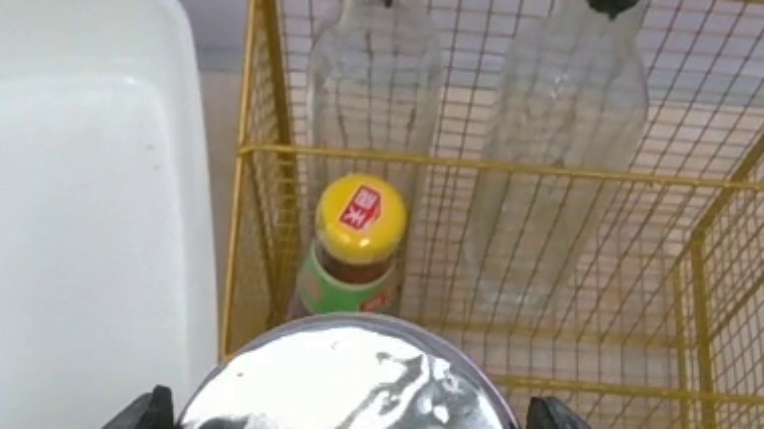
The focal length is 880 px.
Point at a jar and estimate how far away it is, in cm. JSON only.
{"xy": [345, 282], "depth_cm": 34.1}
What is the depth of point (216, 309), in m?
0.474
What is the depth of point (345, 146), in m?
0.368
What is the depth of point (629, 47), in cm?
33.3
